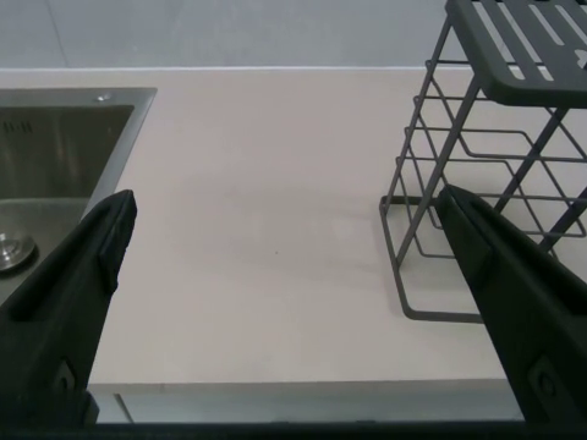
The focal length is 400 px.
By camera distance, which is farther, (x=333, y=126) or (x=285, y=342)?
(x=333, y=126)

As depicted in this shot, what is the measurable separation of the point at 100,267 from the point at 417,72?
0.74 m

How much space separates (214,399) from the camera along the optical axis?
0.29m

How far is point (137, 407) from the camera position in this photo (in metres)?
0.30

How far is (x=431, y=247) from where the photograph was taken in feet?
1.33

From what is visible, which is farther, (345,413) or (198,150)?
(198,150)

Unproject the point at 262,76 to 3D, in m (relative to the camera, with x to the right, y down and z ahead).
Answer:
(-0.055, -0.245, 0.683)

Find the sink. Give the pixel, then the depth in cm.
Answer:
(16, 113), 57.0 cm

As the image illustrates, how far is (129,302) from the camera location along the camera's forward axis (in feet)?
1.10

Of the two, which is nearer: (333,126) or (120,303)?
(120,303)

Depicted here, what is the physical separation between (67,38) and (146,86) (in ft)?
0.54

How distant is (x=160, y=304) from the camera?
1.097 ft

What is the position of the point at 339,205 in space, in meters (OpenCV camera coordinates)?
(0.049, -0.015, 0.445)

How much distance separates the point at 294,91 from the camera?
2.131 feet

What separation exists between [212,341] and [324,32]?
0.58 m

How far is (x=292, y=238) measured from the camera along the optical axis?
1.323ft

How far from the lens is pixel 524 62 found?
241 mm

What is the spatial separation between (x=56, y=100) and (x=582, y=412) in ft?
2.26
